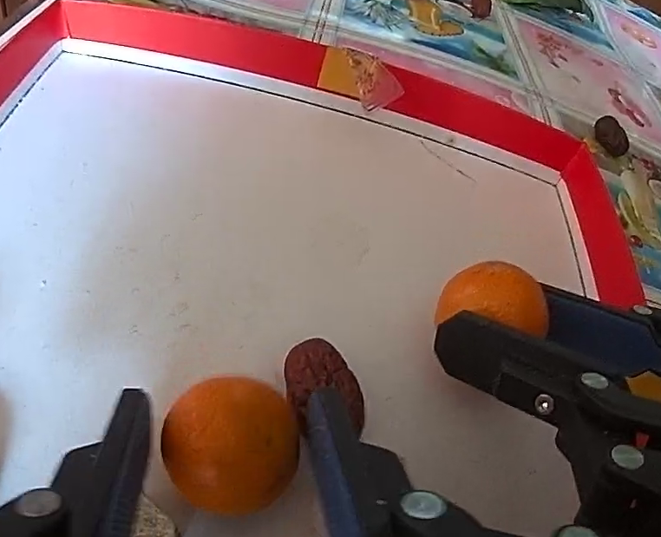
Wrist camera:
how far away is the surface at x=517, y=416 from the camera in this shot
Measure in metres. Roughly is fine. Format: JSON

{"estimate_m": 0.17}

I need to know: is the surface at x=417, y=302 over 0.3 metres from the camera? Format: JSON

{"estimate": false}

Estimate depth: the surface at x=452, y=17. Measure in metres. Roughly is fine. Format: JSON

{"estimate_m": 0.36}

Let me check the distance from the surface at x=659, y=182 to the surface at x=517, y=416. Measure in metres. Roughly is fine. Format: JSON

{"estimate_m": 0.23}

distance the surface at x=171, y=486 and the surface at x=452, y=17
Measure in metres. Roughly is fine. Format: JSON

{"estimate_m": 0.36}

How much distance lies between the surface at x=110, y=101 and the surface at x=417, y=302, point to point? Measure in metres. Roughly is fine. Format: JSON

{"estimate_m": 0.15}

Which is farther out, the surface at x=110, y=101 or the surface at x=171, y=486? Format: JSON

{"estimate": "surface at x=110, y=101"}

